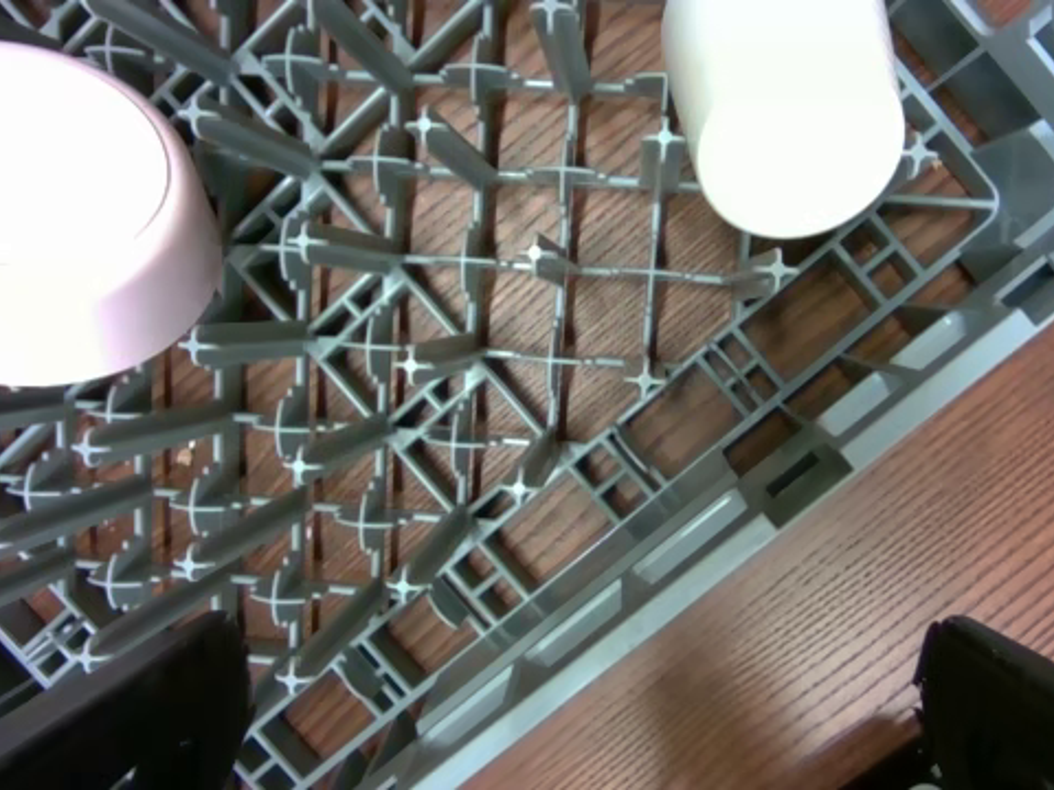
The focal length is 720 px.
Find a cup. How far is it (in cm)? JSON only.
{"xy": [789, 110], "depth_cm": 19.1}
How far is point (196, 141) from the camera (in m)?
0.295
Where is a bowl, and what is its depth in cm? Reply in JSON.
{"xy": [20, 220], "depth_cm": 22.0}
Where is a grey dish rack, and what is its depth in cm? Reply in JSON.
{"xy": [613, 527], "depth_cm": 31.1}
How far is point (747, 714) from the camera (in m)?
0.329
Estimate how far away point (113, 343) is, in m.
0.243
